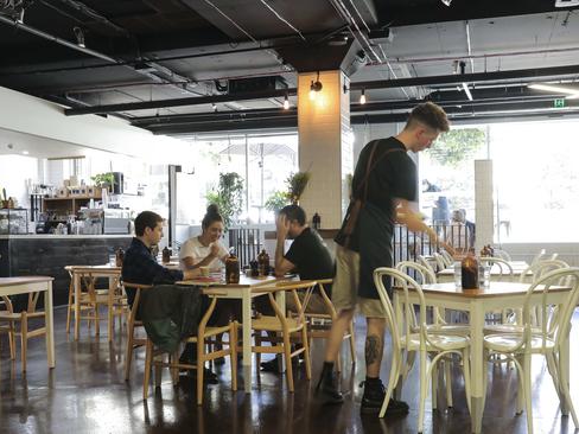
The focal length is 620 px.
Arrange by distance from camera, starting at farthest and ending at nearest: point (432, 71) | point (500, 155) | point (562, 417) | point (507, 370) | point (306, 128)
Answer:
1. point (500, 155)
2. point (432, 71)
3. point (306, 128)
4. point (507, 370)
5. point (562, 417)

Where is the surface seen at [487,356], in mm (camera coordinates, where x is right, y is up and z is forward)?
(1125, -794, 3526)

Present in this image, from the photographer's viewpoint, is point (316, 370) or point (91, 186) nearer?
point (316, 370)

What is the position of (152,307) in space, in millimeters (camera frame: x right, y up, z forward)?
(-915, -607, 4177)

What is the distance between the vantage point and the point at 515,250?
1105 cm

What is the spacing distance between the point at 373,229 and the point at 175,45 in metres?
6.72

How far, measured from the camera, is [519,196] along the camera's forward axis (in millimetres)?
15109

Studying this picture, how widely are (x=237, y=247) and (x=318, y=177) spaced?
2.37 meters

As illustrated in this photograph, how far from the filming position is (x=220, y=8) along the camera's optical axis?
25.1 ft

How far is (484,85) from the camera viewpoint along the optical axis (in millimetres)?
12846

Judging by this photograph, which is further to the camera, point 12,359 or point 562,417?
point 12,359

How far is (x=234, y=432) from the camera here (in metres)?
3.58

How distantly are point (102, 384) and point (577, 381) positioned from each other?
3637mm

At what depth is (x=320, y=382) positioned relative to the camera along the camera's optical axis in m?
4.22

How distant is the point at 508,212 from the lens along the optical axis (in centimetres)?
1511

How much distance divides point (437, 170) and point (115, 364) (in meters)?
12.1

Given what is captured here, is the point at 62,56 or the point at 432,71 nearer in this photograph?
the point at 62,56

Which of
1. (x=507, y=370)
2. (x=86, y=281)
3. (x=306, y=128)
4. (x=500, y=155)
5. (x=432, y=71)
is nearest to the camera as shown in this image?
(x=507, y=370)

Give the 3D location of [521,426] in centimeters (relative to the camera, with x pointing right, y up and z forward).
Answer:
(134, -121, 358)

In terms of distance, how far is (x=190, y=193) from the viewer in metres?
17.4

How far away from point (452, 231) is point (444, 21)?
3.45 metres

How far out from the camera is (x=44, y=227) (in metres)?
11.7

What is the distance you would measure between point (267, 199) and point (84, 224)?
20.4 feet
